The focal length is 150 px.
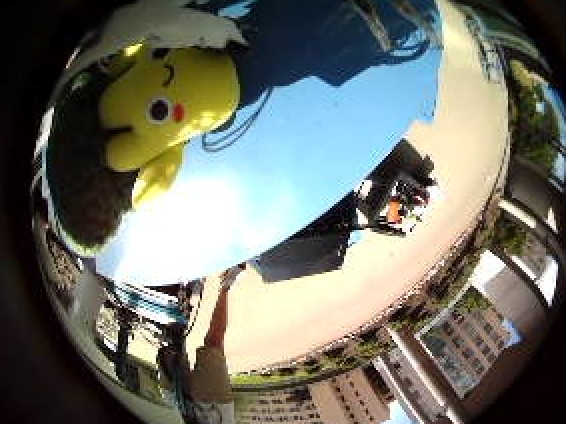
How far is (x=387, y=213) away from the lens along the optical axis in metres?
0.874

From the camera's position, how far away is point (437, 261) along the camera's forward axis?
2533 millimetres

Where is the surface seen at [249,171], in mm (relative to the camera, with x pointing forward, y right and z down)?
(118, -28, -32)

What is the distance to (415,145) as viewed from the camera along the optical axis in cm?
93.1

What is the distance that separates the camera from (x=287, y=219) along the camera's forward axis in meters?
0.146

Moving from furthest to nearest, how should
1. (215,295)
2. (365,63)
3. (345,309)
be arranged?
(345,309) > (215,295) > (365,63)

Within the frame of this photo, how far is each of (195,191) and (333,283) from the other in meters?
1.882

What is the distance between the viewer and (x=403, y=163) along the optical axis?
3.213 ft

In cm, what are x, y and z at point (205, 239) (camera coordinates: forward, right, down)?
(14.3, -7.7, 2.8)

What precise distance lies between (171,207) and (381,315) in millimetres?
4732

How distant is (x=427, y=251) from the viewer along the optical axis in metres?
1.983

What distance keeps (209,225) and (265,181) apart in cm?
6.7

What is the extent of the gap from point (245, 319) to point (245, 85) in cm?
231.6

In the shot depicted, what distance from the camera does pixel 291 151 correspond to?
0.114 meters

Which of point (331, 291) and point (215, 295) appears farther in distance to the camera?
point (331, 291)

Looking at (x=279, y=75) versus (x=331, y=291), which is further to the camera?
(x=331, y=291)

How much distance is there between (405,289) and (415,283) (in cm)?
42.8

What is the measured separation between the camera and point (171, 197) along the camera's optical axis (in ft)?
0.385

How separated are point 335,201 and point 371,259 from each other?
1835mm

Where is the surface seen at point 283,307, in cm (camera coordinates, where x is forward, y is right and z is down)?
(173.5, -3.1, 118.3)

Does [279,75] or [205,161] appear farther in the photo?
[205,161]

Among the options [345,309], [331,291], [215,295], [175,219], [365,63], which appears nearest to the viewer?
[365,63]

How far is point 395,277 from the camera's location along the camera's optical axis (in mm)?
2075
